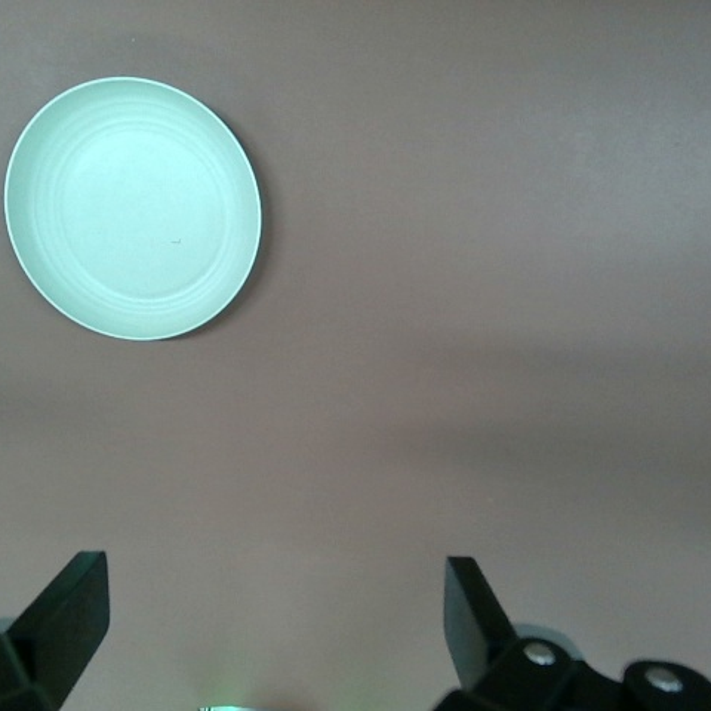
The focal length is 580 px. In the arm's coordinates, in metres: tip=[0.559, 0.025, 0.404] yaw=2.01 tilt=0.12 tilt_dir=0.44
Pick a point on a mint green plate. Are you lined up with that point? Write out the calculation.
Mint green plate: at (135, 215)
Going straight down, the gripper lands at: (303, 324)
Offset right in the picture ~ -0.153 m
Offset up in the picture ~ 0.105 m
Picture right, in the arm's axes = (cos(yaw), sin(yaw)) = (cos(2.01), sin(2.01)) = (-0.425, 0.905)
Picture up, in the arm's axes = (-sin(yaw), cos(yaw)) = (-0.905, -0.425)
Move = offset right * picture right + offset up * picture up = -0.153 * (-0.425, 0.905) + 0.105 * (-0.905, -0.425) = (-0.030, -0.183) m
Target = tip + move = (0.559, 0.025) + (-0.030, -0.183) = (0.529, -0.158) m
Length of the move = sqrt((-0.030)**2 + (-0.183)**2) = 0.185 m
Lined up (within 0.02 m)? 0.185 >= 0.02, so no
